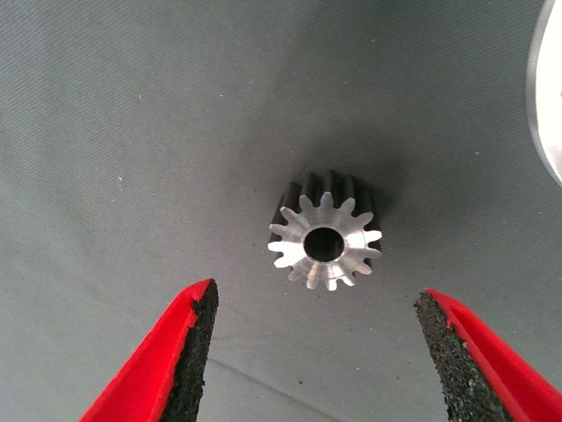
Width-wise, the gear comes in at 39 millimetres.
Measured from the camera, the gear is 130 millimetres away.
